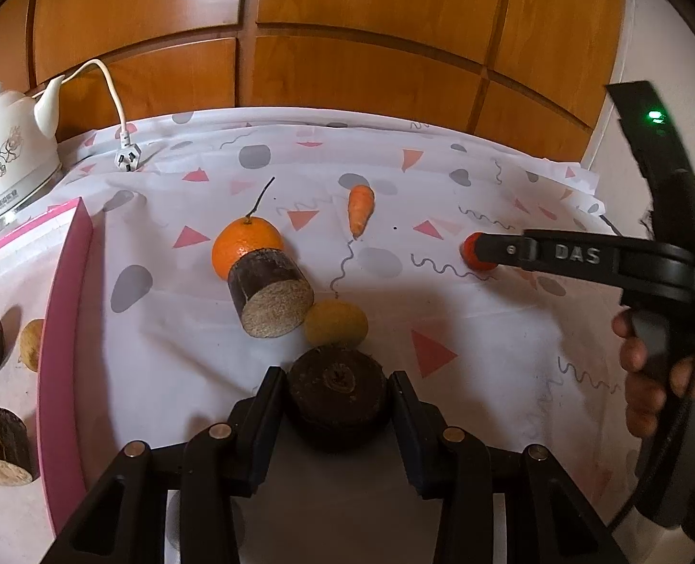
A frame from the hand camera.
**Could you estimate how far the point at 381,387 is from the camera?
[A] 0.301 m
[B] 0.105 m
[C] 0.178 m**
B

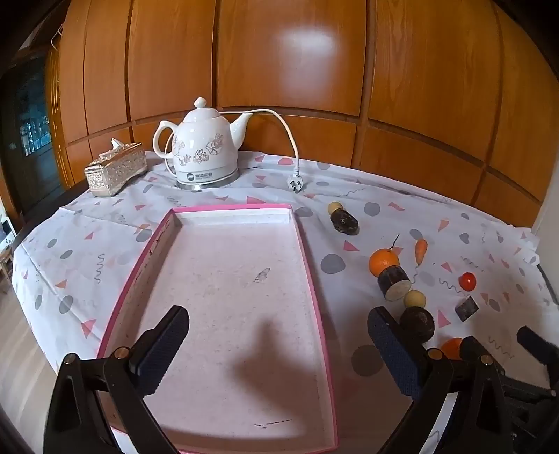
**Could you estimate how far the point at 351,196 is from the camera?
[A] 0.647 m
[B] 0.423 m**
B

